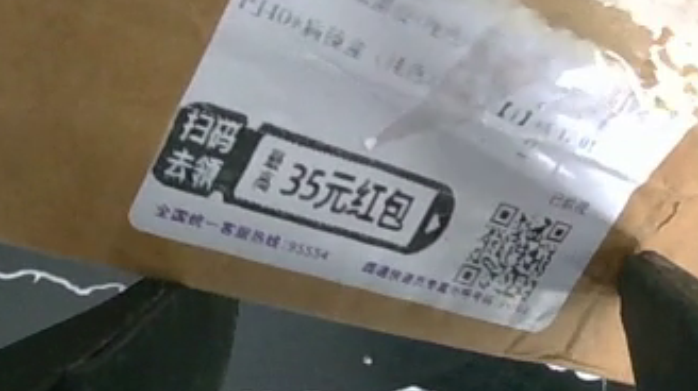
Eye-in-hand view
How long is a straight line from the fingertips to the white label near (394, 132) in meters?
0.042 m
